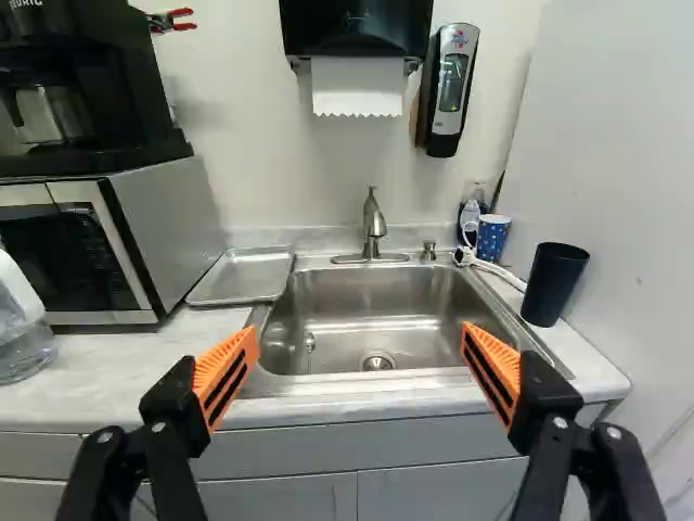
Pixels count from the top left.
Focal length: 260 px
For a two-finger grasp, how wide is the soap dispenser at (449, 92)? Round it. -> 13 centimetres.
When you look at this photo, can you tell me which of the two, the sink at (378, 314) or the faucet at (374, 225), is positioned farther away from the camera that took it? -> The sink.
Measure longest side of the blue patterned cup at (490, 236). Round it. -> 14 centimetres.
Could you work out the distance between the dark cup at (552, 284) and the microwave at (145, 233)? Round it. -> 82 centimetres.
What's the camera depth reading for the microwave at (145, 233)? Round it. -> 51 centimetres.
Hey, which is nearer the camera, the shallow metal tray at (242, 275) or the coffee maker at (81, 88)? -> The coffee maker.
